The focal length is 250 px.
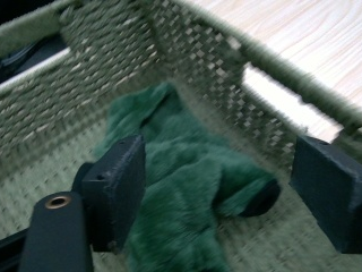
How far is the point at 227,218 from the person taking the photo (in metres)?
0.214

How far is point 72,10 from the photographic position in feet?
0.759

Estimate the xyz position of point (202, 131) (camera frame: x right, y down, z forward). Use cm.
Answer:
(2.2, -0.5, 25.1)

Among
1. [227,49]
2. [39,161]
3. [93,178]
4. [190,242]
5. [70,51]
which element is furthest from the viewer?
[39,161]

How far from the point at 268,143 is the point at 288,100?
0.083 meters

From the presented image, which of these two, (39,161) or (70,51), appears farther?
(39,161)

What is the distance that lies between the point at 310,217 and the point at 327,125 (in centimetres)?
10.5

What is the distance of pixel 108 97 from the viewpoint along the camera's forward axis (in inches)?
12.13

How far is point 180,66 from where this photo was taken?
0.286 metres

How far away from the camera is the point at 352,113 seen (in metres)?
0.125

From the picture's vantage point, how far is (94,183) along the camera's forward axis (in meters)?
0.069

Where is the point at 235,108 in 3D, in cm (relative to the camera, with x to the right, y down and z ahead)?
(5.3, -2.7, 23.4)

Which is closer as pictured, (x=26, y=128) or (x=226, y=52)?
(x=226, y=52)

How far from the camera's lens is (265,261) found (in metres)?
0.193

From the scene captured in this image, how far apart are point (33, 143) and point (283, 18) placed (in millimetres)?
372

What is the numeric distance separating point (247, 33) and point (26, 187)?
333 mm

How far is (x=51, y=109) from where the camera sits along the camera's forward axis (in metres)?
0.284
